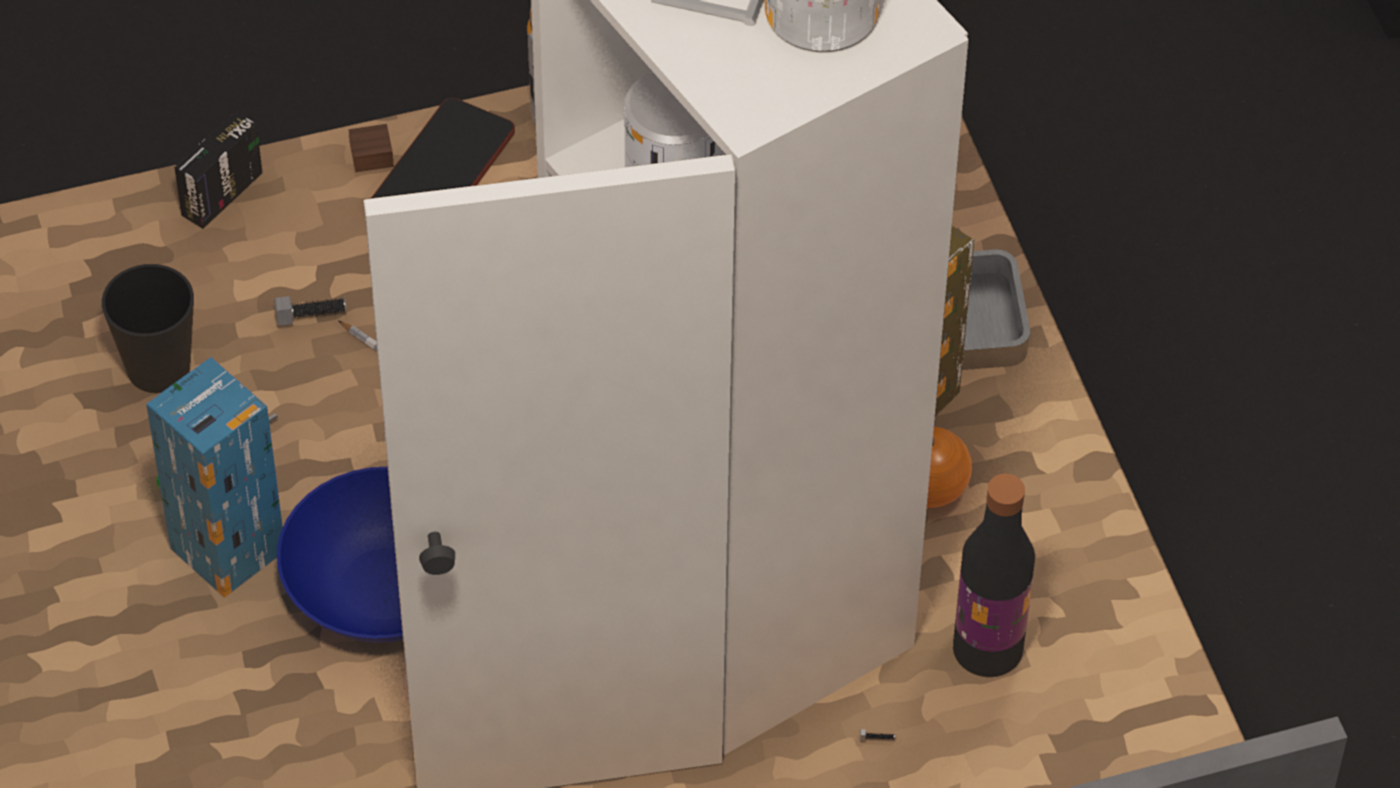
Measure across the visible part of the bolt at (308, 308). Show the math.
Physical size ≈ 6.2 cm
Edges: (276, 312), (345, 304)
Size in the image = √((345 - 276)² + (312 - 304)²) = 69 px
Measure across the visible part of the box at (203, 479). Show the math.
Physical size ≈ 10.0 cm
Edges: (160, 487), (274, 467)
Size in the image = √((274 - 160)² + (487 - 467)²) = 116 px
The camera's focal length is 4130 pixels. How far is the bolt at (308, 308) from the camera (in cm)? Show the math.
Depth = focal length · physical size / size in the image = 4130 · 6.2 / 69 = 371.1 cm
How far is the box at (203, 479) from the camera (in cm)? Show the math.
Depth = focal length · physical size / size in the image = 4130 · 10.0 / 116 = 356.0 cm
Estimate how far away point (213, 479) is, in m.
3.385
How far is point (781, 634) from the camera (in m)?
3.335
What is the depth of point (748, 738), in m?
3.430
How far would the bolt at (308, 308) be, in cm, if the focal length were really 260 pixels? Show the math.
Depth = focal length · physical size / size in the image = 260 · 6.2 / 69 = 23.4 cm
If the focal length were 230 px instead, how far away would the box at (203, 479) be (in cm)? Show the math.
Depth = focal length · physical size / size in the image = 230 · 10.0 / 116 = 19.8 cm
